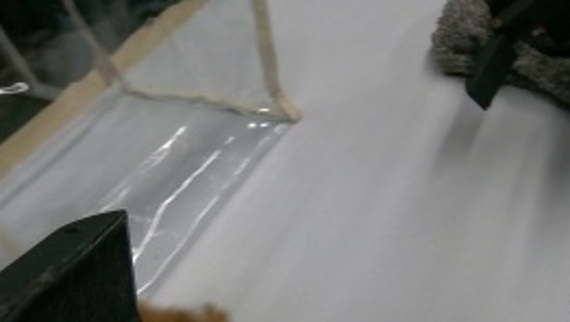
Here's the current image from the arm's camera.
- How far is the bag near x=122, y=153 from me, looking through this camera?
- 418 mm
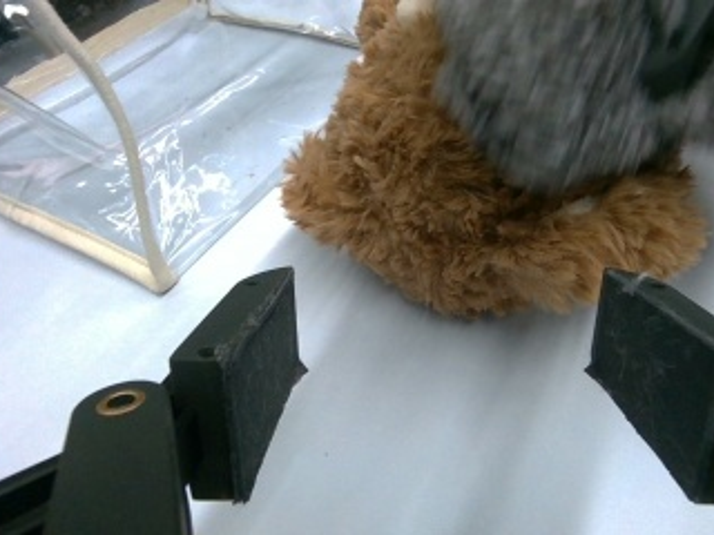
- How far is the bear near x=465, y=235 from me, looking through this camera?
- 159 mm
